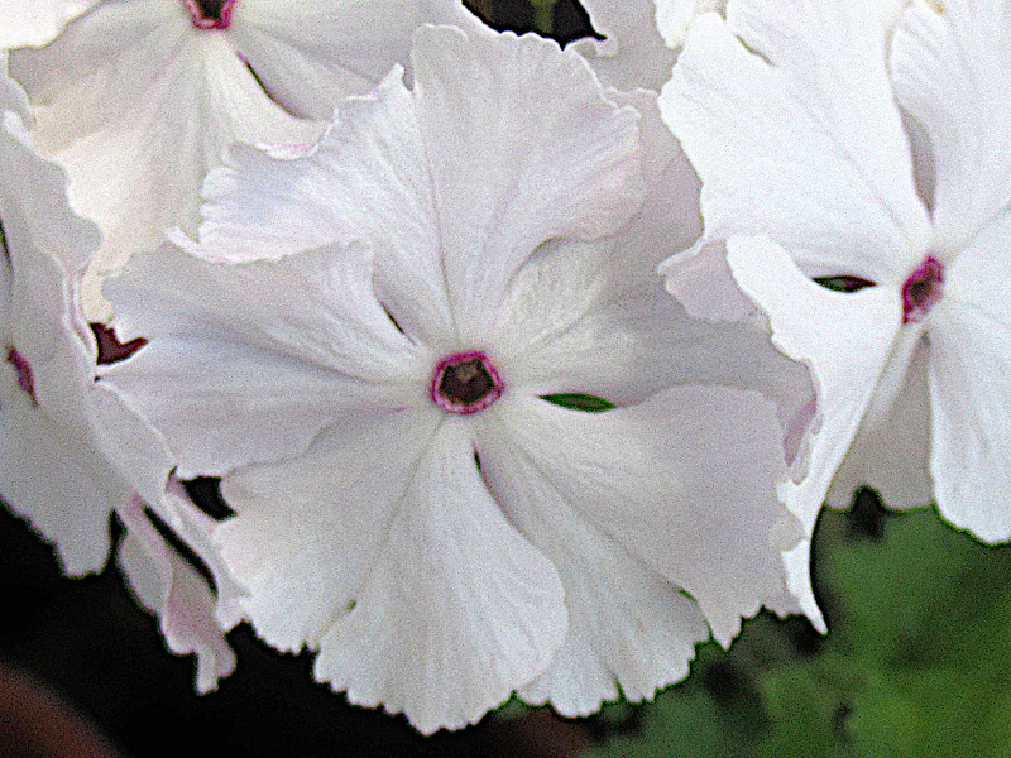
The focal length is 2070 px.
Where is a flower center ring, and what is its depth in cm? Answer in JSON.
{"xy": [465, 383], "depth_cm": 11.4}
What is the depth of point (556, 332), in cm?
11.0
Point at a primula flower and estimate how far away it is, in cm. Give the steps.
Location: (469, 396)
Edges: (312, 153), (651, 694)
Apparent size = sqrt((651 - 312)^2 + (694 - 153)^2) = 638 px
True size: about 3.4 cm
Depth = focal length * true size / apparent size = 2070 * 3.4 / 638 = 11.0 cm
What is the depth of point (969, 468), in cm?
11.4
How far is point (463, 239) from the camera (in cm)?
10.7
